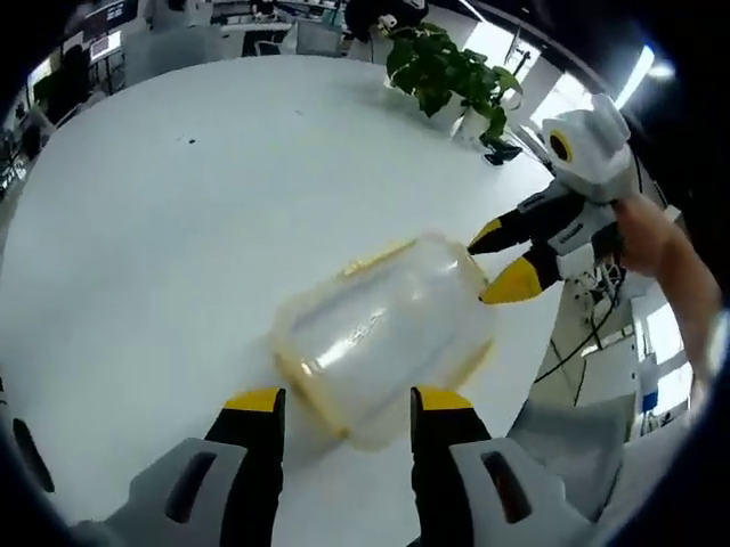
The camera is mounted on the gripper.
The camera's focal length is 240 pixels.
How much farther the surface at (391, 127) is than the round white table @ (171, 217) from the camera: 23.5cm.
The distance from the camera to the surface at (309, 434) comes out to 16.1cm.
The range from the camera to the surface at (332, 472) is 14.9cm.
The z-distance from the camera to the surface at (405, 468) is 16.6cm.
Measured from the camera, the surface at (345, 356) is 20.2cm away.
